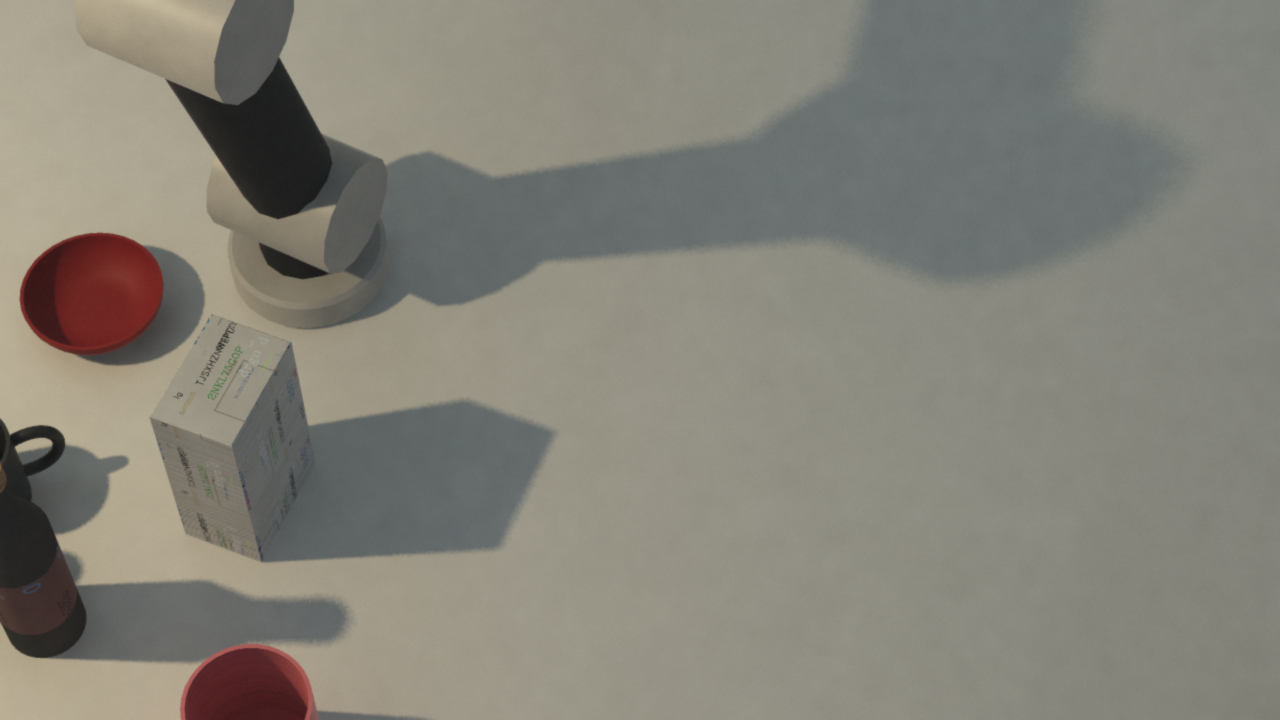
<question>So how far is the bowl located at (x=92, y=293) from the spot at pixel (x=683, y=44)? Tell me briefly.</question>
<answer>I'd say 2 feet.</answer>
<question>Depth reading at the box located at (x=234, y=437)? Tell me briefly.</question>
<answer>It's about 5 feet away.</answer>
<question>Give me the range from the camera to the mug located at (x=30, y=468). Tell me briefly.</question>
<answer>About 6 feet from the camera.</answer>
